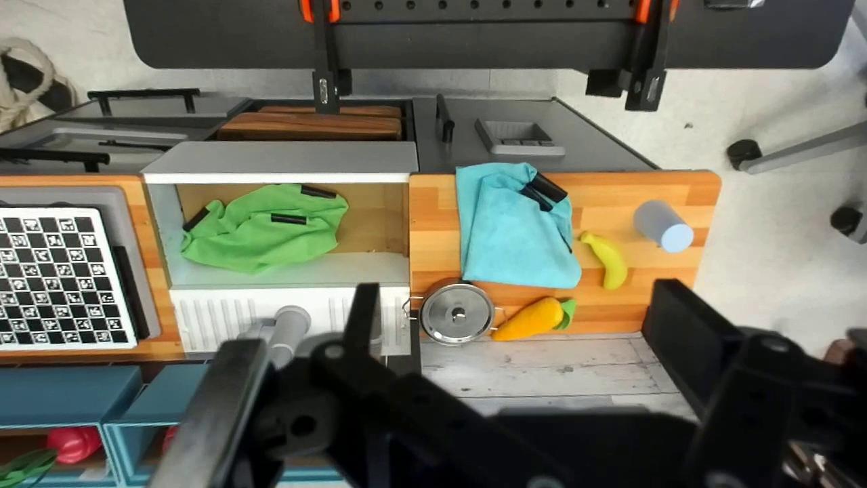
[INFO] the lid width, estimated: 10.4 cm
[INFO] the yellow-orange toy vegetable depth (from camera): 69.3 cm
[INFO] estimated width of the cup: 4.1 cm
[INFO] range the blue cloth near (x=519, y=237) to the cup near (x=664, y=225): 16.7 cm
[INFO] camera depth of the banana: 62.8 cm
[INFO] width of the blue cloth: 14.0 cm
